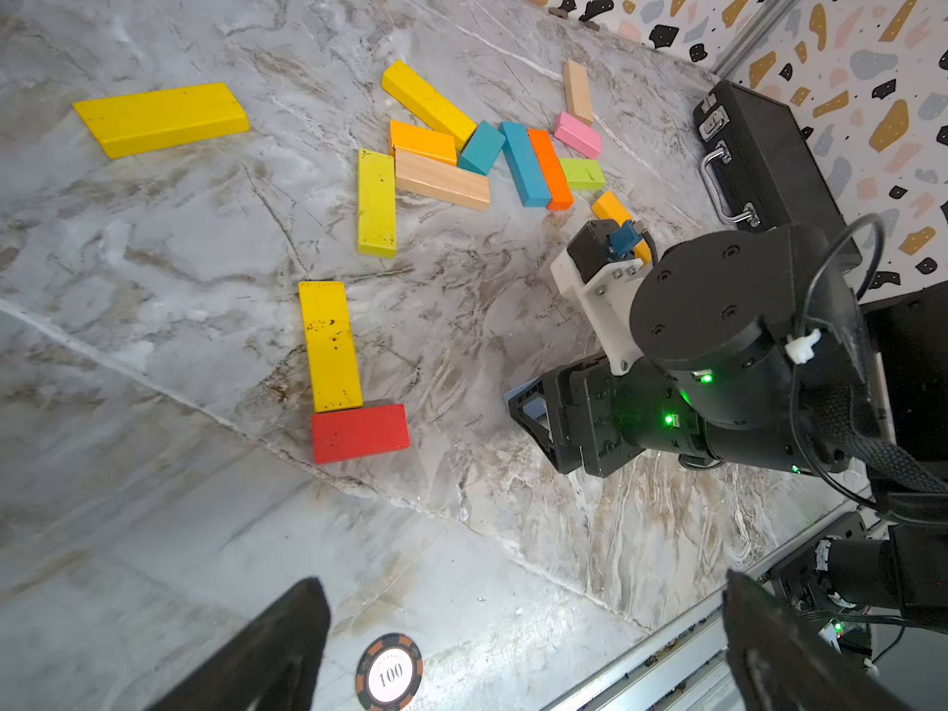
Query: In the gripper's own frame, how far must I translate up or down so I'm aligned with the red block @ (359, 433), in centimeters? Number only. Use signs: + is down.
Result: 6.8
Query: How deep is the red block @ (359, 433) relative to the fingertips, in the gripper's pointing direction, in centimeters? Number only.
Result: 15.8
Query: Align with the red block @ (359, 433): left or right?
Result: left
